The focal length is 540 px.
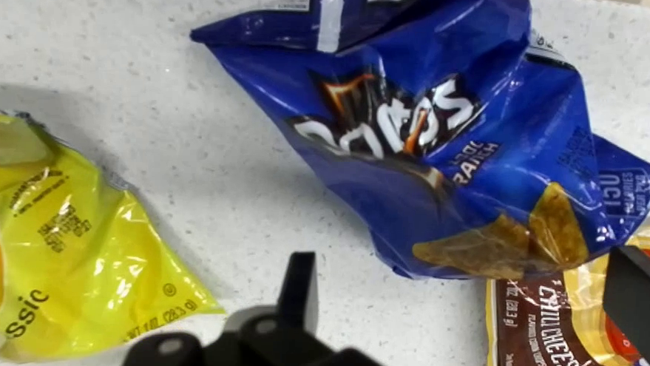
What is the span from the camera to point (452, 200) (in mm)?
178

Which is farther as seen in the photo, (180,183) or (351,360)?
(180,183)

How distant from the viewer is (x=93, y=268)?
235mm

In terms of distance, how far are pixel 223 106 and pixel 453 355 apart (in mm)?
185

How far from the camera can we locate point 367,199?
0.648 feet

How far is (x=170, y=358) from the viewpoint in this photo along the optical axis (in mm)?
104

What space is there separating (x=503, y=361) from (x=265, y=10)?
20.3 cm

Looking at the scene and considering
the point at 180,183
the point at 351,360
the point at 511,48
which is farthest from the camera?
the point at 180,183

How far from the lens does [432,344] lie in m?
0.294

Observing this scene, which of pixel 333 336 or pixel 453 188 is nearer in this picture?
pixel 453 188

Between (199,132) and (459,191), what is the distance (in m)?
0.116

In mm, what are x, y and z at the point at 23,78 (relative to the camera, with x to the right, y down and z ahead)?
(-119, -41, 226)

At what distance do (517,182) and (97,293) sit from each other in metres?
0.181

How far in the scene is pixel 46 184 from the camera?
21.7cm

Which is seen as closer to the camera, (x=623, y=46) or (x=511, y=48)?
(x=511, y=48)

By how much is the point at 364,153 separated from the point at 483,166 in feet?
0.131

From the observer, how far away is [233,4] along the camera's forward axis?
0.208 m

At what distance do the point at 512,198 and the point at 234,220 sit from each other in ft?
0.437

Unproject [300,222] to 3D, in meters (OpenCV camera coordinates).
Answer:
(-0.011, 0.019, 0.257)

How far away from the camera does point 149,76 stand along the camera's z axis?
0.224 m

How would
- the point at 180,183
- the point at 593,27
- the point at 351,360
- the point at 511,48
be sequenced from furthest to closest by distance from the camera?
the point at 180,183, the point at 593,27, the point at 511,48, the point at 351,360

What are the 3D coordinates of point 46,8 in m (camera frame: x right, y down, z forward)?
(-0.102, -0.064, 0.212)

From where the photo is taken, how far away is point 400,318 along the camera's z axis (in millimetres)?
285
